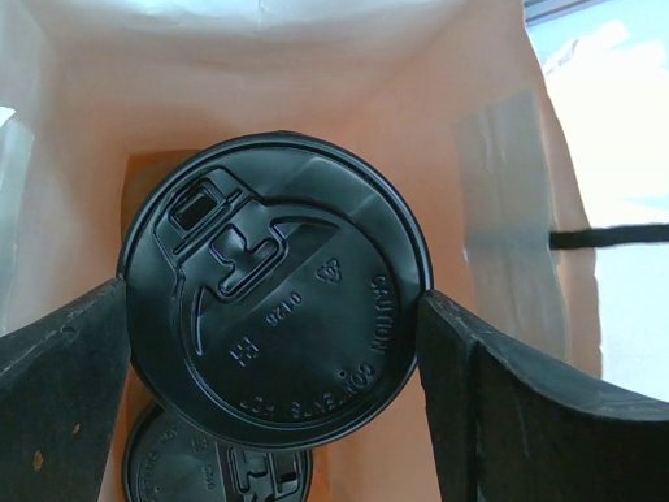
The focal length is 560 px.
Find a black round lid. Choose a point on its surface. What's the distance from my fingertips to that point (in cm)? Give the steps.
Where the fingertips would meet: at (273, 298), depth ≈ 14.9 cm
Black round lid: at (276, 263), depth ≈ 14.2 cm
Forward = object depth - fingertip depth = 14.2 - 14.9 = -0.7 cm
Right of the fingertips ≈ 0.1 cm
Down from the fingertips ≈ -1.0 cm
Straight-line distance = sqrt(forward^2 + right^2 + down^2) = sqrt((-0.7)^2 + 0.1^2 + (-1.0)^2) = 1.2 cm
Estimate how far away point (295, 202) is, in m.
0.142
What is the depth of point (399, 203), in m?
0.140
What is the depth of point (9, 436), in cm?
7.0
